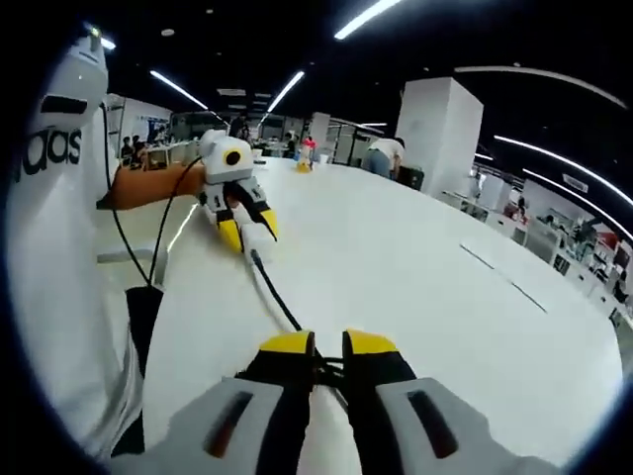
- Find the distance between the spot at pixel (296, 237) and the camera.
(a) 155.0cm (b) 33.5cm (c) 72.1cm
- b
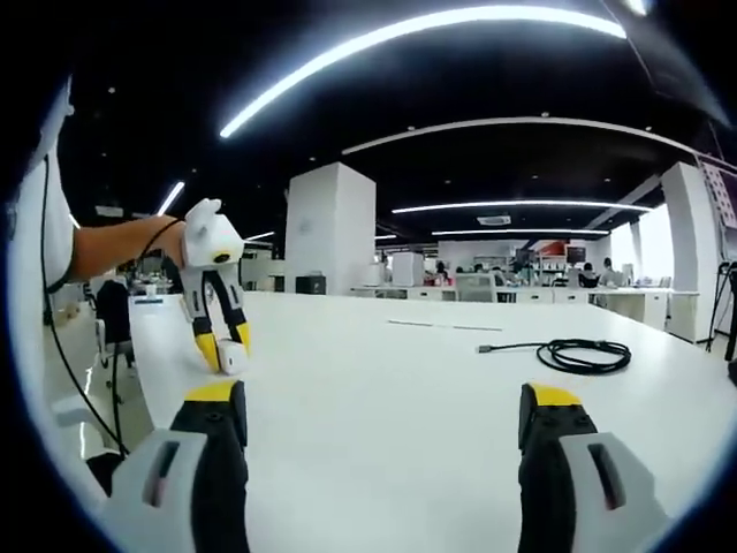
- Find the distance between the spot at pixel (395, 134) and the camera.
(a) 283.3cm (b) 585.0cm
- a
